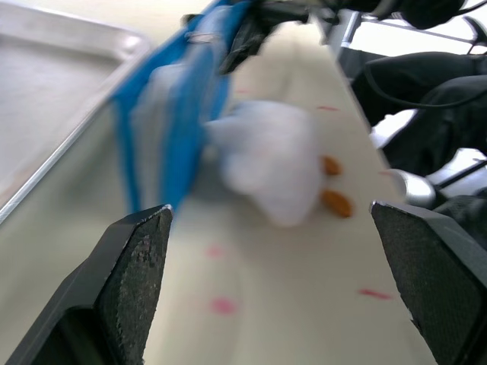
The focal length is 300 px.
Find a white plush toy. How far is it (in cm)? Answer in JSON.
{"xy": [278, 169], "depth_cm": 16.8}
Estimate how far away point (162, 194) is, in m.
0.14
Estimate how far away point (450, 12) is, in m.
0.33
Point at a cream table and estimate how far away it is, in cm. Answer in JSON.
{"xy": [267, 304], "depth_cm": 14.8}
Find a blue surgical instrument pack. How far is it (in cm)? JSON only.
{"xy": [179, 103], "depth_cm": 12.5}
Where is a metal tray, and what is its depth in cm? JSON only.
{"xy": [54, 84], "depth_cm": 24.7}
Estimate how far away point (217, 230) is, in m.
0.17
